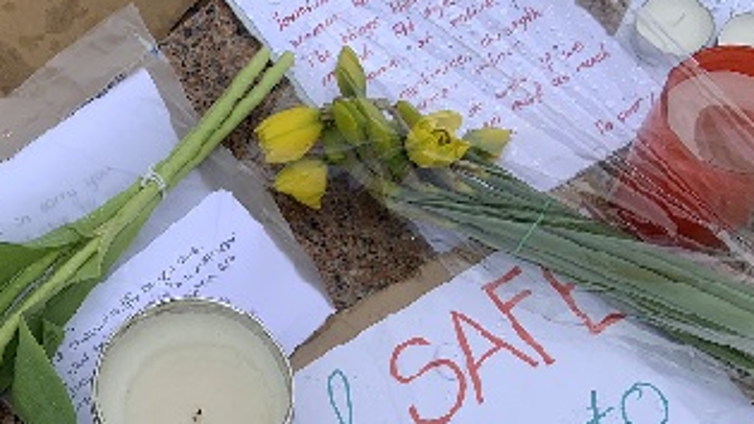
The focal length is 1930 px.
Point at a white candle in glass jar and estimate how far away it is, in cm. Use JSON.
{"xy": [192, 389], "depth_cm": 74.5}
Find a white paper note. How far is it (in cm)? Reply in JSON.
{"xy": [159, 252], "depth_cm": 82.4}
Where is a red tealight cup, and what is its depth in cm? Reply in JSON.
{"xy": [716, 144], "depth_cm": 79.5}
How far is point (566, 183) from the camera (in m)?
0.831
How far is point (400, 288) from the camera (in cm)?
82.3
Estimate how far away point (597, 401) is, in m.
0.805
